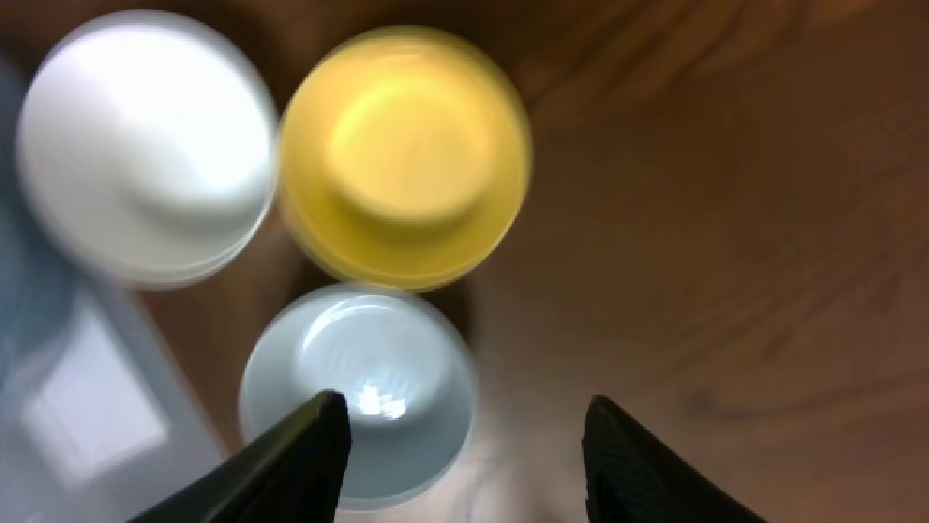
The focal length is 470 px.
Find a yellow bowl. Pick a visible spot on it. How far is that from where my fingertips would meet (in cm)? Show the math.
Where the fingertips would meet: at (459, 432), depth ~ 9.5 cm
Yellow bowl: at (408, 143), depth ~ 27.0 cm
Forward = object depth - fingertip depth = 27.0 - 9.5 = 17.5 cm
Right of the fingertips ~ -2.9 cm
Down from the fingertips ~ -10.1 cm
Distance = sqrt(forward**2 + right**2 + down**2) = sqrt(17.5**2 + (-2.9)**2 + (-10.1)**2) = 20.4 cm
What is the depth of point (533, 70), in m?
0.267
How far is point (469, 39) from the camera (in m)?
0.264
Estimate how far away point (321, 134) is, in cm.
25.5
